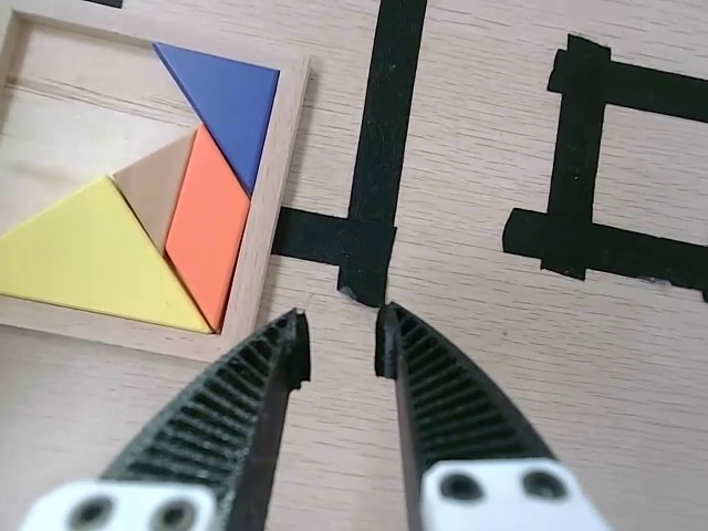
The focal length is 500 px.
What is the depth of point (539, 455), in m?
0.083
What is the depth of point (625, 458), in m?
0.194
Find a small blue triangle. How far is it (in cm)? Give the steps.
Position in the image: (229, 93)
Opposite edges: (201, 119), (276, 71)
Size in pixels = √((276 - 201)² + (119 - 71)²) = 89 px
True size ≈ 3.4 cm
Distance from the camera = focal length × true size / size in pixels = 500 × 3.4 / 89 = 19.1 cm
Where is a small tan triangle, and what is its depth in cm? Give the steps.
Position in the image: (151, 183)
Opposite edges: (113, 174), (179, 192)
Size in pixels = √((179 - 113)² + (192 - 174)²) = 68 px
True size ≈ 2.4 cm
Distance from the camera = focal length × true size / size in pixels = 500 × 2.4 / 68 = 17.6 cm
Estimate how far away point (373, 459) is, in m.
0.189
